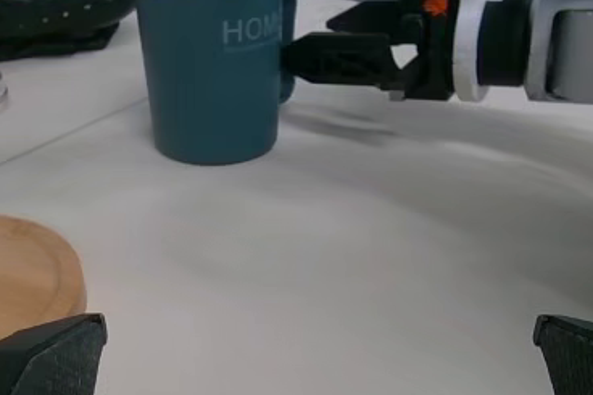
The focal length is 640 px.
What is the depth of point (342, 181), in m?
0.35
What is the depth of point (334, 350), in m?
0.24
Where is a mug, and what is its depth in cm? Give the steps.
Pixel: (216, 16)
Edges: (146, 70), (279, 52)
Apparent size = sqrt((279 - 146)**2 + (70 - 52)**2) = 134 px
Physical size ~ 7.3 cm
Depth = focal length * physical size / apparent size = 640 * 7.3 / 134 = 34.9 cm
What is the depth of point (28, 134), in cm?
40.6
